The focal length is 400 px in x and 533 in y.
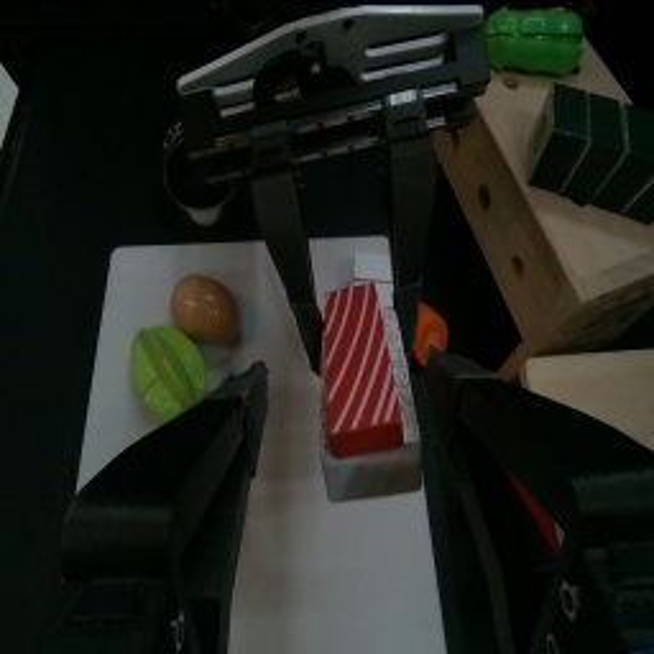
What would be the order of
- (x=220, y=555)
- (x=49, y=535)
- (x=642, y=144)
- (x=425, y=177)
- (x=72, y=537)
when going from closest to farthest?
(x=72, y=537) < (x=220, y=555) < (x=425, y=177) < (x=642, y=144) < (x=49, y=535)

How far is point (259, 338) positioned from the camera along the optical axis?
0.362 m

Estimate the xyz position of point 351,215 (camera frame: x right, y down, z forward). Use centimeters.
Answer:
(2.7, -8.9, 42.8)

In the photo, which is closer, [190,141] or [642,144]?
[190,141]

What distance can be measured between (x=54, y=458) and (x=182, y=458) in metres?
0.292

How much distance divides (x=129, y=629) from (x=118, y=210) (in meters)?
0.415

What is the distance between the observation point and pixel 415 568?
11.35 inches

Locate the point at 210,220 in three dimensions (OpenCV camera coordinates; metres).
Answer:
(-0.118, -0.082, 0.409)

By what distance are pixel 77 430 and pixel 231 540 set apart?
0.273 m

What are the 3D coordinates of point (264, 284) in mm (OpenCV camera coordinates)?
(-59, -31, 386)

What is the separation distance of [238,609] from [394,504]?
12.5cm

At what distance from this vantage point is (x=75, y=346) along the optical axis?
34.8 cm

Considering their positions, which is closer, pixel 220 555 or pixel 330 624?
pixel 220 555

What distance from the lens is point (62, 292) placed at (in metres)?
0.369

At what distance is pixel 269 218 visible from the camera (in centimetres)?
19.3

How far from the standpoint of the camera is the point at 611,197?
9.89 inches

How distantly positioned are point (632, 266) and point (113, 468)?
0.945ft

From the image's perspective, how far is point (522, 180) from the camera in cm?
26.6

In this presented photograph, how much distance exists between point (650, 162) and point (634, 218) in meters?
0.034

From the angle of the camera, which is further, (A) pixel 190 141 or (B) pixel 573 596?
(A) pixel 190 141

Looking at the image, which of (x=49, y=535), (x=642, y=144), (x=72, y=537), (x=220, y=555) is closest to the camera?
(x=72, y=537)

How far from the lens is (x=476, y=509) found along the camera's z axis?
11.2cm

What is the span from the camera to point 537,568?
10.1cm
